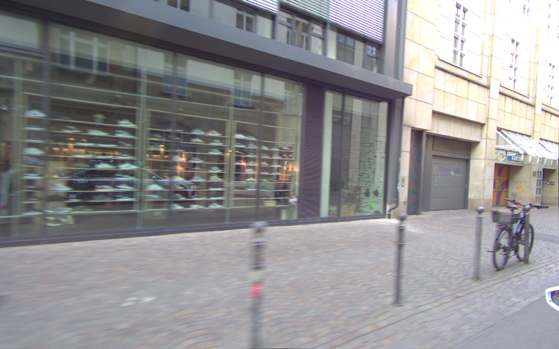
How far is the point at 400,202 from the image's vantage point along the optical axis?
10.0 m

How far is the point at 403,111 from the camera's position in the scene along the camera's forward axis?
994cm

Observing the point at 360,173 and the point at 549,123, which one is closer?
the point at 360,173

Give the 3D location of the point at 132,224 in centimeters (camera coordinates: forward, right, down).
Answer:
(578, -301, 94)

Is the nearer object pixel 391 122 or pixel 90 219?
pixel 90 219

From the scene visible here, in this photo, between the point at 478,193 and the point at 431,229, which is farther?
the point at 478,193

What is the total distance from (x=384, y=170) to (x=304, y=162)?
11.0 ft

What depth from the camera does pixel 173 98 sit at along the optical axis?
596 cm

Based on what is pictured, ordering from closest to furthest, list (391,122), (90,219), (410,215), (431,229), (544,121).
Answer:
(90,219), (431,229), (391,122), (410,215), (544,121)

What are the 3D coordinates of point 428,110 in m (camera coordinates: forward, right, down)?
(10.76, 5.49, -2.38)

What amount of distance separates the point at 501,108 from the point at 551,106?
7382mm

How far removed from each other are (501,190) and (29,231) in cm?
2082

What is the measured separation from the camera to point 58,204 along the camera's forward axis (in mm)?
5043

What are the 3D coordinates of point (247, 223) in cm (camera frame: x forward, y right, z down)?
(687, -81, 108)

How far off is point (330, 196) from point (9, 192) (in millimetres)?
9703

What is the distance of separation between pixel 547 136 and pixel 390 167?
15.2 m

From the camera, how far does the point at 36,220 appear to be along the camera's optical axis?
4.88 m

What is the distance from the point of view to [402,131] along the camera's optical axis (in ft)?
32.6

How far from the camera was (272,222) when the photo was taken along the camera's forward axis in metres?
7.33

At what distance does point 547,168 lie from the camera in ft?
63.0

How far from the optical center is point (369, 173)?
10155mm

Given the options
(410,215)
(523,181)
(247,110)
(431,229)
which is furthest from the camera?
(523,181)

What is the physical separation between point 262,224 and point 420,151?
7.06 m
